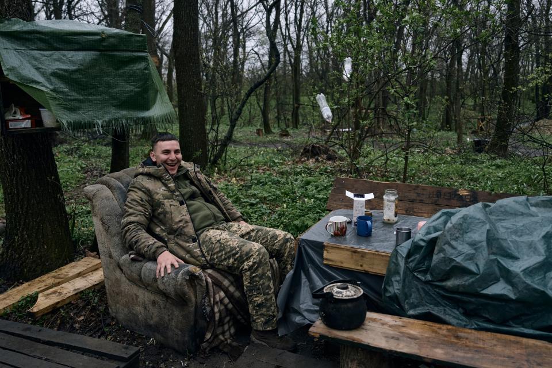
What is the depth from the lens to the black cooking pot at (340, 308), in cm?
241.6
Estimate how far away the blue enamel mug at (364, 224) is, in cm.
318.0
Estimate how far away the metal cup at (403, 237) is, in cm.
287.5
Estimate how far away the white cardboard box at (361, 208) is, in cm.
347.5
